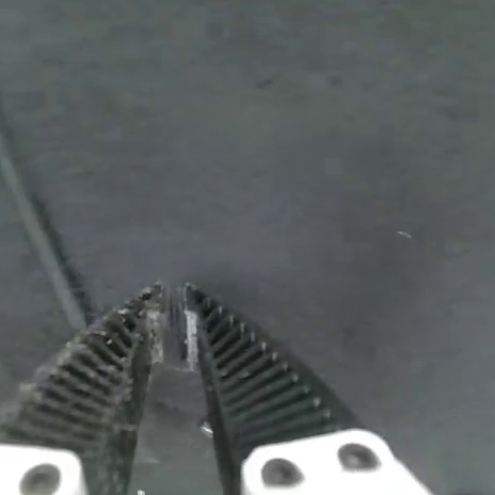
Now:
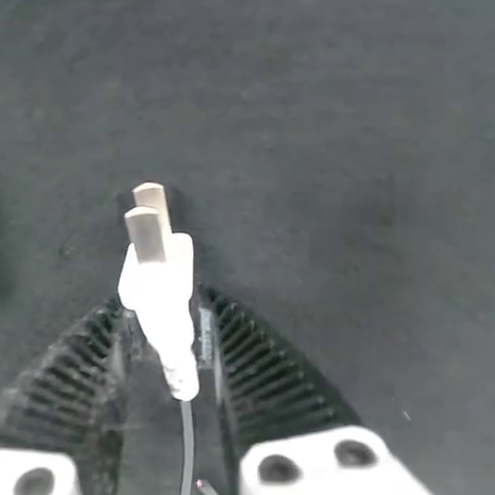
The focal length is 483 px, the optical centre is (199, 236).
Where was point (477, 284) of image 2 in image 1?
[407, 73]
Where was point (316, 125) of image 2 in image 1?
out of view
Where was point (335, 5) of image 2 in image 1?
out of view
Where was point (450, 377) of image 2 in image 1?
[420, 178]
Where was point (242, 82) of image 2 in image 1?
out of view
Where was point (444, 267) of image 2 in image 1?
[369, 65]
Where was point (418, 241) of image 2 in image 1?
[335, 46]
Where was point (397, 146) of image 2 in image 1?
out of view
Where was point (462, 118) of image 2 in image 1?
out of view
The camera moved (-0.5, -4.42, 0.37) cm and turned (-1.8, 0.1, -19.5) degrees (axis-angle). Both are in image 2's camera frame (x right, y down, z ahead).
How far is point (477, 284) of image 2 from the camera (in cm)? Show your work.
Same point in image 1: (407, 73)
Lens distortion: small
With the camera's turn undone = (407, 73) rotated by (1.8, -0.1, 19.5) degrees = (453, 136)
Parallax in y = 136 - 284 = -148 px
Pixels from centre = 136 - 236 = -100 px
Depth = (focal length * move down - pixels from centre * move ahead) / parallax = (483 * (-4.42) - (-100) * 0.37) / (-148) = (-2134.86 - (-37)) / (-148) = -2097.86 / (-148) = 14.2 cm
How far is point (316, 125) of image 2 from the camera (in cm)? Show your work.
Same point in image 1: out of view, so can't triangulate
Depth by eye ~ 11.8 cm
